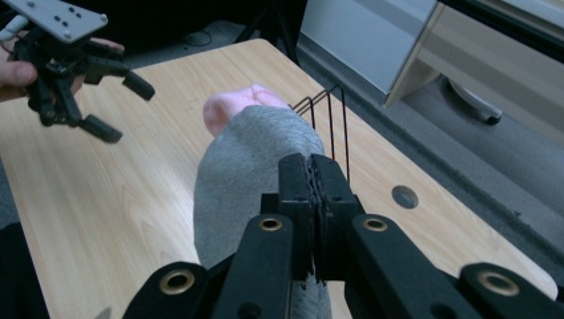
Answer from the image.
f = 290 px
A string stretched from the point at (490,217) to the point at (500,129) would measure 68.9cm.
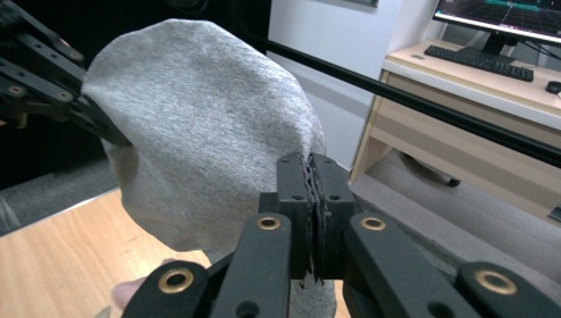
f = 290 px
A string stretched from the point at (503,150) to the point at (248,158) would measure 131.9cm.
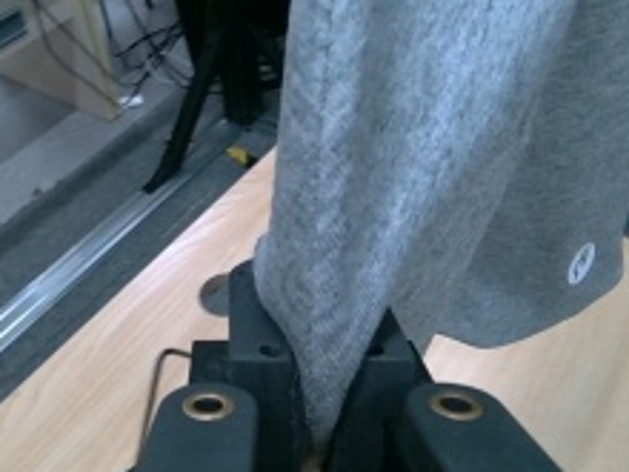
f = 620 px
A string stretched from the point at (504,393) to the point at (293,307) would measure 43.8cm.
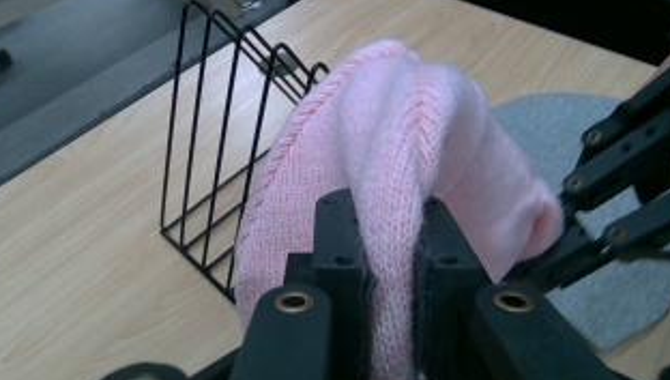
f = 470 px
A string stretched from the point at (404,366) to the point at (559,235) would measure 13.1cm.
